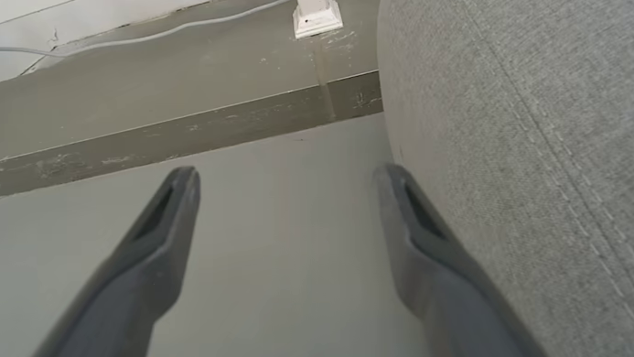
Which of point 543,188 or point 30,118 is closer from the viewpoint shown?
point 543,188

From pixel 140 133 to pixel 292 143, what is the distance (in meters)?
0.218

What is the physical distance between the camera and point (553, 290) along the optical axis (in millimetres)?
145

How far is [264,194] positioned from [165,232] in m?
0.495

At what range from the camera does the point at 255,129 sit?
2.053 feet

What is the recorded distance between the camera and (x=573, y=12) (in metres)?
0.174

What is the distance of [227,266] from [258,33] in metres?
0.374

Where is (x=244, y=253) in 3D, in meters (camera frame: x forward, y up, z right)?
(0.528, -0.087, -0.085)

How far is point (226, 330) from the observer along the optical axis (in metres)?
0.474

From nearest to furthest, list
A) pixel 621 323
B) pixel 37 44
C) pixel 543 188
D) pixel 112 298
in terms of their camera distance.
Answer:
pixel 112 298
pixel 621 323
pixel 543 188
pixel 37 44

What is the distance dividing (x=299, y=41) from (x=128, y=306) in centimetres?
61.7

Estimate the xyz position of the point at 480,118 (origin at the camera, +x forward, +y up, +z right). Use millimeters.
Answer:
(188, 25, 66)

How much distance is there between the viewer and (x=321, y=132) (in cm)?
62.1

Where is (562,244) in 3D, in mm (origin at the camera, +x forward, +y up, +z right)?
(144, -20, 74)

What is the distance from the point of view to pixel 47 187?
679 millimetres

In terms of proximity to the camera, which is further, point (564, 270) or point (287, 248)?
point (287, 248)

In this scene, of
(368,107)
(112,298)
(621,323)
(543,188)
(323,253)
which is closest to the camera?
(112,298)

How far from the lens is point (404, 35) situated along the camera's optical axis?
26.6cm

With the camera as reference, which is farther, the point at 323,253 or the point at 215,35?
the point at 215,35

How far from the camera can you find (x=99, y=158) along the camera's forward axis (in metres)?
0.645

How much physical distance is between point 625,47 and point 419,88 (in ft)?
0.333

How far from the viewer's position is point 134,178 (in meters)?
0.650

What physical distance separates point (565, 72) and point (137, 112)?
1.926ft
